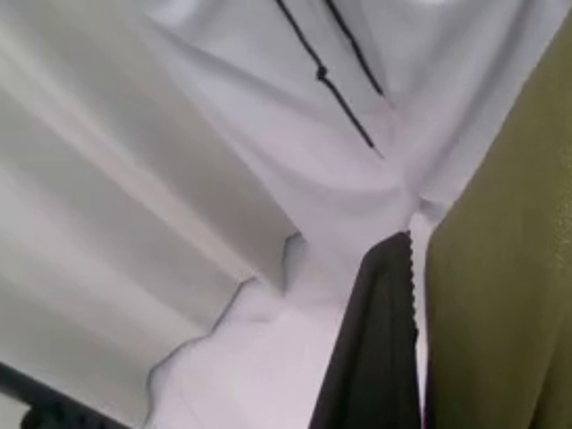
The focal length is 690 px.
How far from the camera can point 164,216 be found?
1361 mm

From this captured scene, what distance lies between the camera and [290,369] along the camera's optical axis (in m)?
1.395

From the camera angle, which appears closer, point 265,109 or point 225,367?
point 265,109

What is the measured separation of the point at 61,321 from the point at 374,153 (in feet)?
3.109

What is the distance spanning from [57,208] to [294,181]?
67.9 cm

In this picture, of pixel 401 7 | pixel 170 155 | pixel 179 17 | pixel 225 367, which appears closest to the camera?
pixel 401 7

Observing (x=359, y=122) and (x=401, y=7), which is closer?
(x=401, y=7)

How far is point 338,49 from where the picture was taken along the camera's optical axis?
0.524 m

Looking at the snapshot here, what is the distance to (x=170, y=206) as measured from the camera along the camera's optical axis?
132.4 centimetres

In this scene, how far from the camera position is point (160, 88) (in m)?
1.211

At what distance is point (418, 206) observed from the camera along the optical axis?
696 millimetres

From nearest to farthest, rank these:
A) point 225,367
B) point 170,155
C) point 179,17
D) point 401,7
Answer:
point 401,7 < point 179,17 < point 170,155 < point 225,367

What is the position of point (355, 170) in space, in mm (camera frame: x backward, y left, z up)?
(-653, -68, 41)

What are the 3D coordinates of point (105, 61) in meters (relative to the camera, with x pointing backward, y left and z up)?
(-1.137, 0.279, 0.239)

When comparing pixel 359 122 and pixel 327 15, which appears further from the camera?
pixel 359 122

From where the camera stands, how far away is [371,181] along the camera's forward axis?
25.86 inches

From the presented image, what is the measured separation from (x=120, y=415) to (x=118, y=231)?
0.408 m

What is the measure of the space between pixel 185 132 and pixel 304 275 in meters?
0.433

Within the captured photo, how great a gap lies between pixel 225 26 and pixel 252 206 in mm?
889

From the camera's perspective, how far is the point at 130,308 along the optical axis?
143.2 cm

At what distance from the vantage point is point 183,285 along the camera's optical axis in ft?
4.805

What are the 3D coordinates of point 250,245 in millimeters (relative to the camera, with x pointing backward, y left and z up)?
(-1451, 70, -69)

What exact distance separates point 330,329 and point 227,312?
0.926 ft
